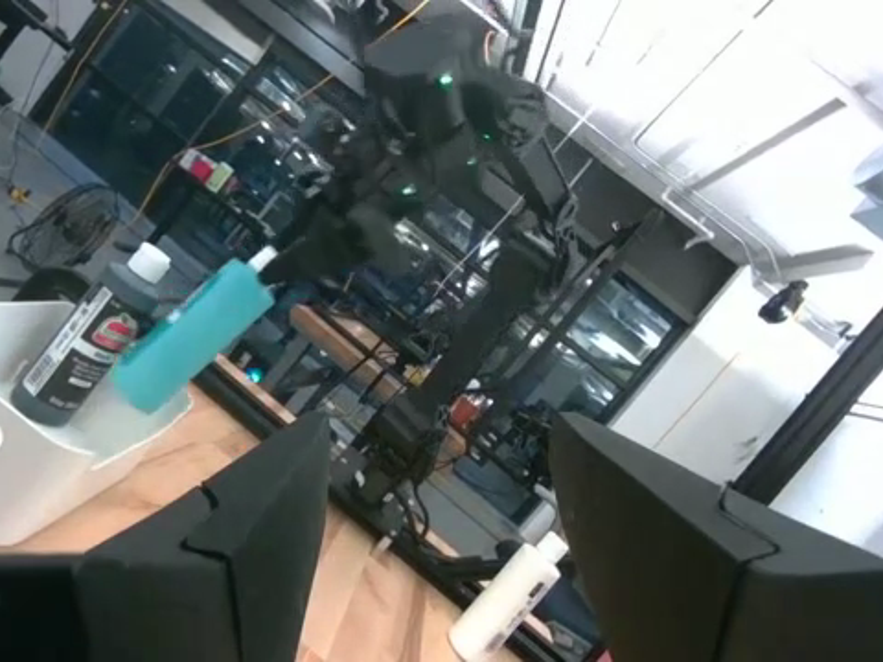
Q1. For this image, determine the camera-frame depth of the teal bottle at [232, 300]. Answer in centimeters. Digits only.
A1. 46.9

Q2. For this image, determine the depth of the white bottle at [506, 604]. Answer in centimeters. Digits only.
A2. 63.3

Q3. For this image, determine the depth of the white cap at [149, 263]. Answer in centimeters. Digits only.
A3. 47.1

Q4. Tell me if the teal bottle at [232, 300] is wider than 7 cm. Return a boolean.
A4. false

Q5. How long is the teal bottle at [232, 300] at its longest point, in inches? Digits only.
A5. 5.4

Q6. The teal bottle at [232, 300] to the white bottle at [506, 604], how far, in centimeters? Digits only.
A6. 43.1

